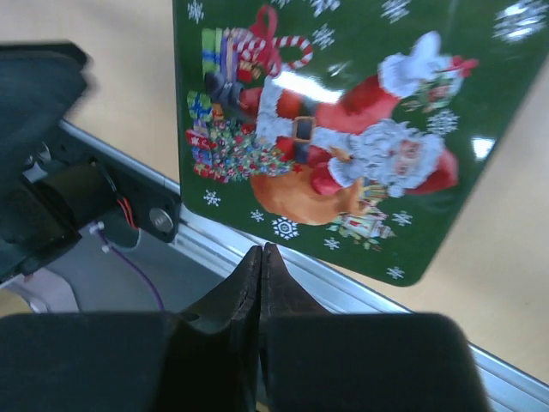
From the spot at pixel (x=135, y=71), how far is the tin lid located at (x=343, y=129)? (Unit: millimeters)
Answer:
201 millimetres
the tin lid located at (x=343, y=129) or the spot at pixel (x=48, y=233) nearer to camera
Answer:
The tin lid located at (x=343, y=129)
What's the as-the-crow-flies distance from the spot at pixel (x=16, y=22) to the spot at pixel (x=48, y=233)? (Unit: millimeters)
Answer:
195 millimetres
Need the closer of the spot at pixel (x=16, y=22) and the spot at pixel (x=302, y=198) to the camera.
Answer:
The spot at pixel (x=302, y=198)
